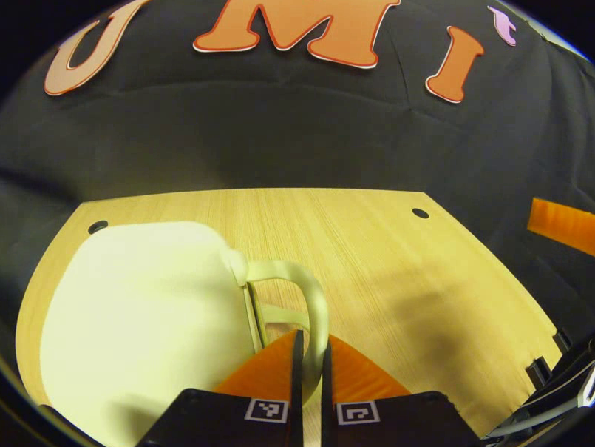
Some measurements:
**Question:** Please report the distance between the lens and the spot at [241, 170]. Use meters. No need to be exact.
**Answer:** 0.56 m

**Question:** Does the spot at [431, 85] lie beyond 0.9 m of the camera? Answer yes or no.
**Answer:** No

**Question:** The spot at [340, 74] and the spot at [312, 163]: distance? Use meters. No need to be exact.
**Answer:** 0.26 m

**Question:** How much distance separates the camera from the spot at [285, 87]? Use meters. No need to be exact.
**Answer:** 0.42 m

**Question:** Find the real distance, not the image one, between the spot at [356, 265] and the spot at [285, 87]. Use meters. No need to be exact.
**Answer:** 0.43 m

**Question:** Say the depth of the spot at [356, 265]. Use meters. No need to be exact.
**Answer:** 0.43 m

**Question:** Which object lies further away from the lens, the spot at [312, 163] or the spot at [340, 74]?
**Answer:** The spot at [312, 163]

